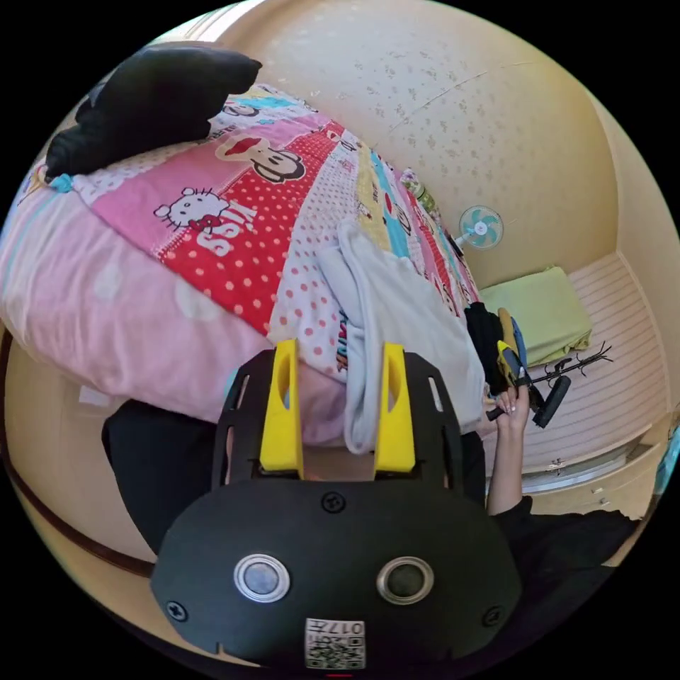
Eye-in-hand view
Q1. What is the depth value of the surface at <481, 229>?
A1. I'd say 1375 millimeters.

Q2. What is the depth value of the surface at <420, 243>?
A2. I'd say 778 millimeters.

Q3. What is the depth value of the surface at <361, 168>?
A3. I'd say 642 millimeters.

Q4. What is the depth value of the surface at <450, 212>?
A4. I'd say 1521 millimeters.

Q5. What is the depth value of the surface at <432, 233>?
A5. I'd say 1143 millimeters.

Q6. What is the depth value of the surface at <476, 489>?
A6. I'd say 436 millimeters.

